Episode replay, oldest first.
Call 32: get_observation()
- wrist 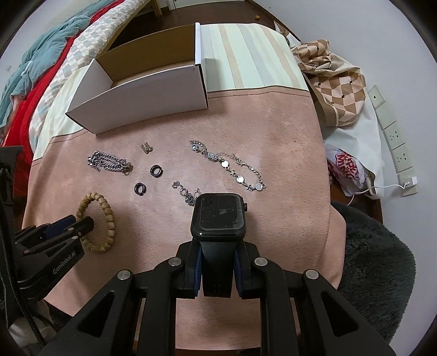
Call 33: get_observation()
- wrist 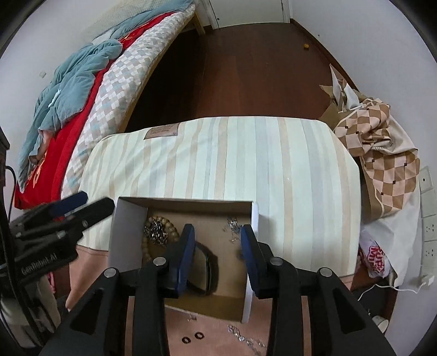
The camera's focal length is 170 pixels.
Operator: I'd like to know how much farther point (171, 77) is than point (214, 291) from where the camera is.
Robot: ~36.3 inches
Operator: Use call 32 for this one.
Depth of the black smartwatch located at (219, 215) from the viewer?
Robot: ~4.0 inches
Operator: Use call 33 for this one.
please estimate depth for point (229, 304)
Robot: ~6.6 inches
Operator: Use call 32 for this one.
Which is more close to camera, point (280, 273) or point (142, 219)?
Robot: Point (280, 273)
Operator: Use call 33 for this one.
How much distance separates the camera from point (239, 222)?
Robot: ~8.5 inches
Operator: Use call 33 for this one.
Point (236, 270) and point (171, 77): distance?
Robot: ~55.1 inches
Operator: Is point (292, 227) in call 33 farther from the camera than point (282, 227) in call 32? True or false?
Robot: True
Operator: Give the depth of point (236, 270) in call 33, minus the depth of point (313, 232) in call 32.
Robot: 1.8 inches
